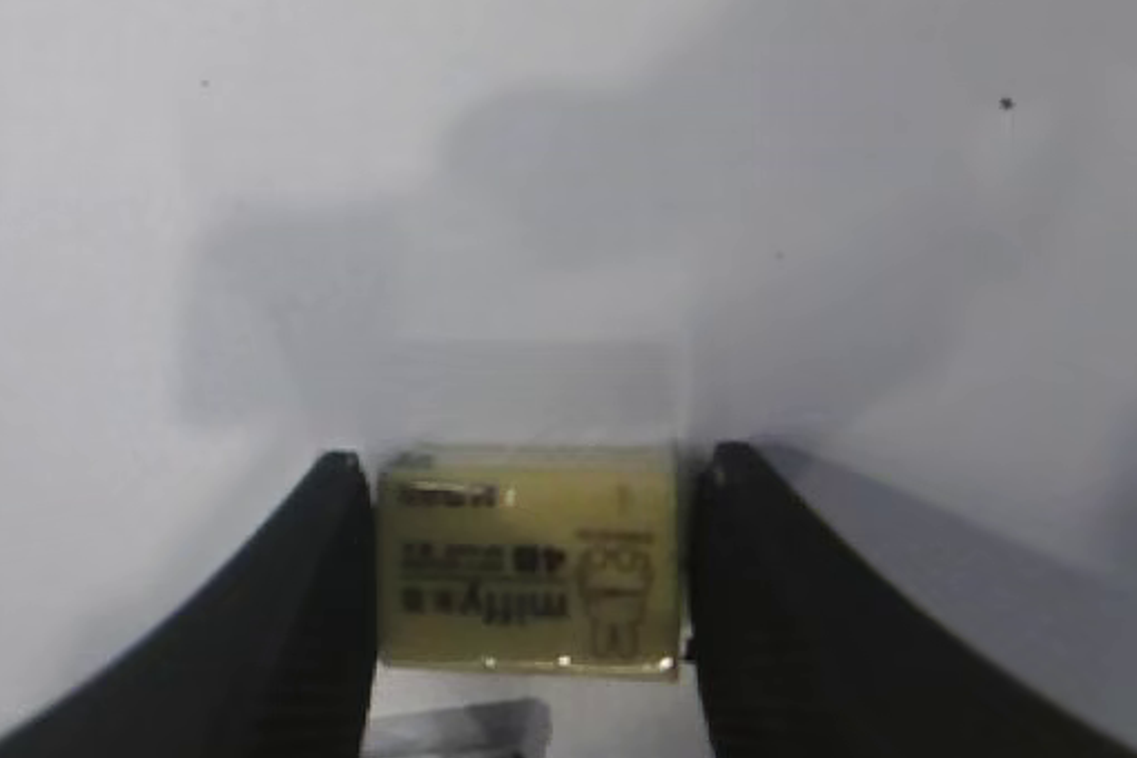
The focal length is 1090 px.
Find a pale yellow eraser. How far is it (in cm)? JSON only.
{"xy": [527, 560], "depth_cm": 11.4}
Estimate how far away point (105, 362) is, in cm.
13.1
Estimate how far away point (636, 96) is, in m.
0.12
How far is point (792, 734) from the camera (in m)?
0.08
